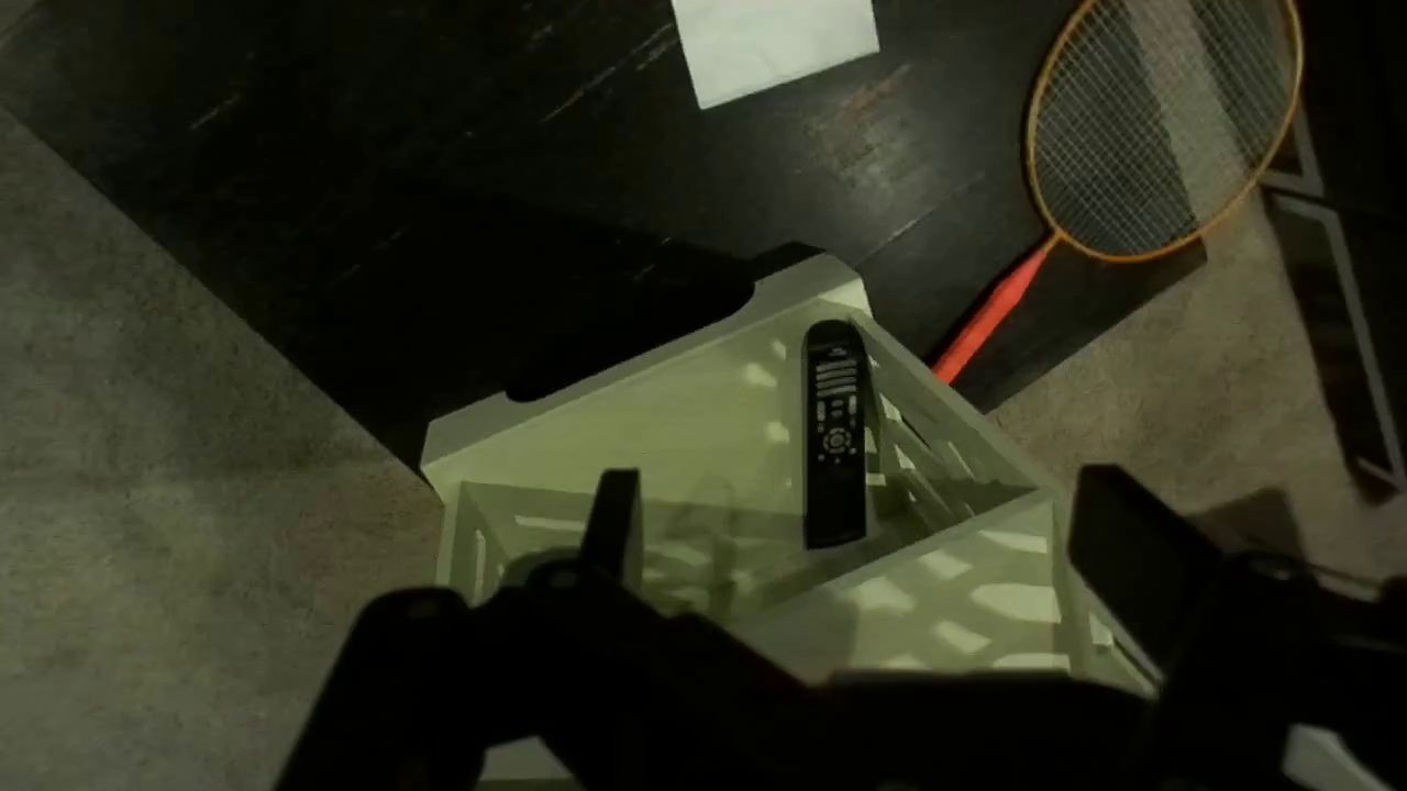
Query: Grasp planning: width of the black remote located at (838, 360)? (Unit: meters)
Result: Somewhere near 0.051 m.
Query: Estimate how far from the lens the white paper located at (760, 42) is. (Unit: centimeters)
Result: The camera is 68.8 cm from the white paper located at (760, 42).
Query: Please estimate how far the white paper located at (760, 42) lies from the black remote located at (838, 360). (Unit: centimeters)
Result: 28.0 cm
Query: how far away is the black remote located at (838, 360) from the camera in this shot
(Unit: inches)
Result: The camera is 27.3 in from the black remote located at (838, 360).
